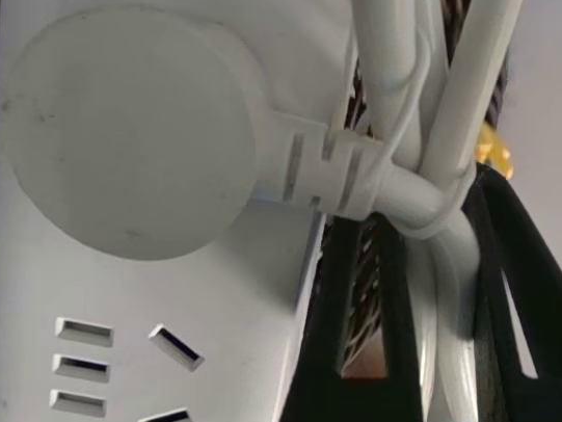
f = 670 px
Q: Determine whether the point at (542, 216) or the point at (460, 302) is closer to the camera.
A: the point at (460, 302)
Q: Determine whether the point at (552, 202) or the point at (500, 240) is closer to the camera.
A: the point at (500, 240)
Q: Determine whether the point at (464, 319) or the point at (510, 56) is closer to the camera.
A: the point at (464, 319)
Q: The point at (542, 216) is how far from the point at (510, 56)?
A: about 2.9 inches
Q: If I drew a straight line from the point at (551, 121) to the point at (460, 302), how long would it be?
A: about 4.1 inches
Q: Find the depth of the point at (551, 121).
A: about 8.5 inches
